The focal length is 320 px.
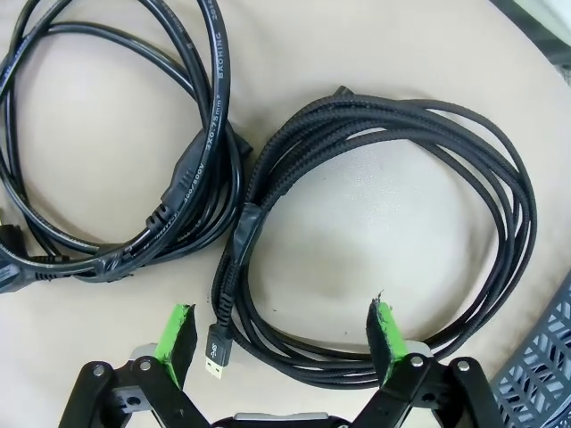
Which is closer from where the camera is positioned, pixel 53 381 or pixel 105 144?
pixel 105 144

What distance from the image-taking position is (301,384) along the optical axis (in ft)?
0.64

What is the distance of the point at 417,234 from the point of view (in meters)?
0.17

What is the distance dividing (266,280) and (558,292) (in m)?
0.24

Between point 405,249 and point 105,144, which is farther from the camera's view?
point 405,249

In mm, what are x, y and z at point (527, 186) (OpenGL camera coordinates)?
(122, 17, -129)

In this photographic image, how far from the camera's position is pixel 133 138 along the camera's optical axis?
141 mm

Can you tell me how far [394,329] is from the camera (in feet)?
0.36

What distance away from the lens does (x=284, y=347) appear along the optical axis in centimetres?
17.7

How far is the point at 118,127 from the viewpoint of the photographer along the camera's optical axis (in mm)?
138

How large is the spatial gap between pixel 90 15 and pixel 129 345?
0.19 m

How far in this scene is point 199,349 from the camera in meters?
0.18

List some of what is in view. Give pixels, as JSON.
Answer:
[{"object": "braided cable", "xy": [294, 134]}, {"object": "smooth power cord", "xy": [192, 160]}]

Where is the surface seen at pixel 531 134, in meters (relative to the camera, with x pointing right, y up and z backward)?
(0.150, 0.053, -0.151)

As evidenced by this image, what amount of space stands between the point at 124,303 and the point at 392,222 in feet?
0.52

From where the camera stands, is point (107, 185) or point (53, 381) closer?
point (107, 185)

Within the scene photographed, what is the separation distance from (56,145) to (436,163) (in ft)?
0.66

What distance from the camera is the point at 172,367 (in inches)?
3.70
